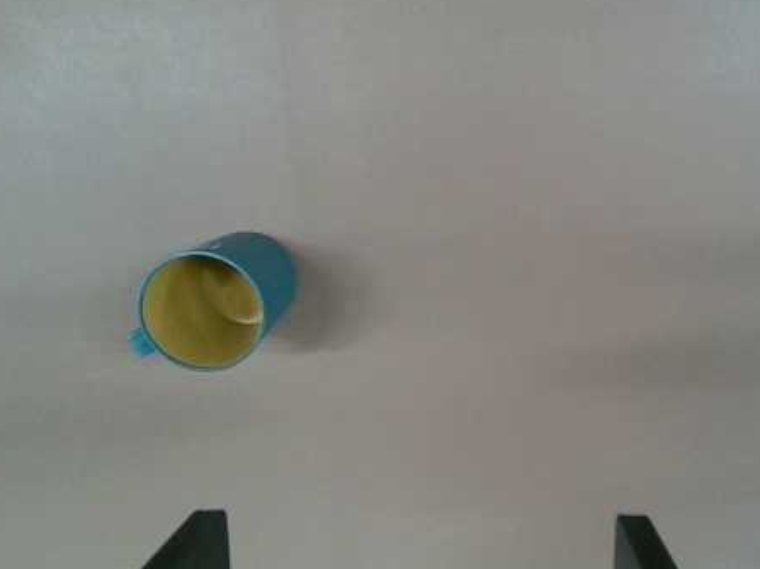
State the distance between the gripper fingertips and the cup.
[A] 75 cm
[B] 21 cm
[C] 12 cm
[D] 40 cm
D
